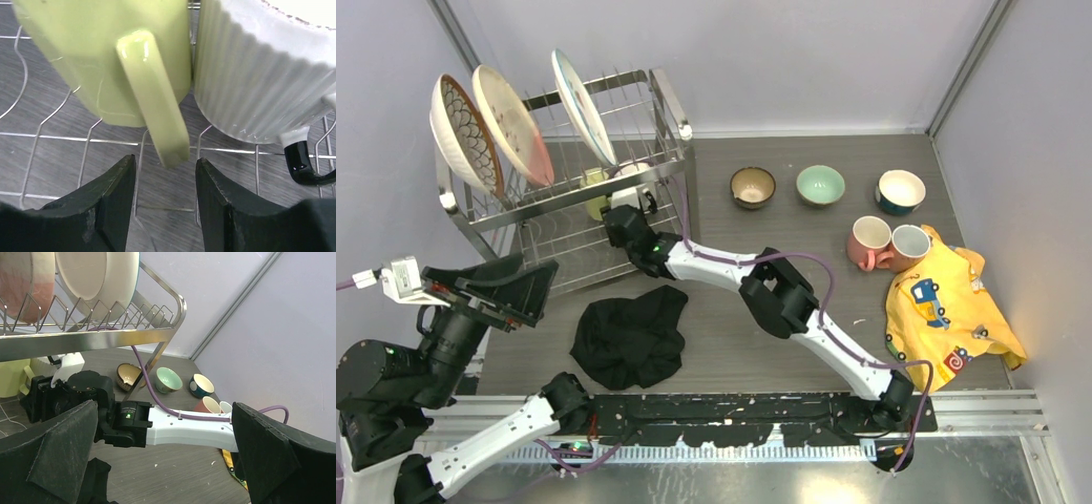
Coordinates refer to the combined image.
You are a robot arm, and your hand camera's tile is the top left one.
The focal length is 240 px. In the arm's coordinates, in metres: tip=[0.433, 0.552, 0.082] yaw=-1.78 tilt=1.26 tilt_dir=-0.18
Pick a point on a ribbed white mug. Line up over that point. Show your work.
Ribbed white mug: at (282, 69)
Going straight down, the gripper lands at: (164, 162)
Error right in the picture ≈ 0.048 m
Error up in the picture ≈ 0.014 m
Picture right, in the arm's axes = (cos(yaw), sin(yaw)) = (cos(-1.78), sin(-1.78)) = (-0.208, -0.978)
Picture up, in the arm's axes = (-sin(yaw), cos(yaw)) = (0.978, -0.208)
Move = error right * picture right + error up * picture up = 0.048 * (-0.208, -0.978) + 0.014 * (0.978, -0.208) = (0.004, -0.050) m
Goal = tip + move = (0.433, 0.552) + (0.004, -0.050) = (0.437, 0.502) m
Length of the move = sqrt(0.004^2 + (-0.050)^2) = 0.050 m
Already lined up (within 0.02 m)? 0.050 >= 0.02, so no
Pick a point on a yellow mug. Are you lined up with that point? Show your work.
Yellow mug: at (103, 52)
Going straight down, the gripper lands at: (164, 162)
Error right in the picture ≈ -0.017 m
Error up in the picture ≈ 0.024 m
Picture right, in the arm's axes = (cos(yaw), sin(yaw)) = (cos(-1.78), sin(-1.78)) = (-0.208, -0.978)
Picture up, in the arm's axes = (-sin(yaw), cos(yaw)) = (0.978, -0.208)
Move = error right * picture right + error up * picture up = -0.017 * (-0.208, -0.978) + 0.024 * (0.978, -0.208) = (0.027, 0.012) m
Goal = tip + move = (0.433, 0.552) + (0.027, 0.012) = (0.460, 0.564) m
Length of the move = sqrt(0.027^2 + 0.012^2) = 0.030 m
Lined up (within 0.02 m)? 0.030 >= 0.02, so no
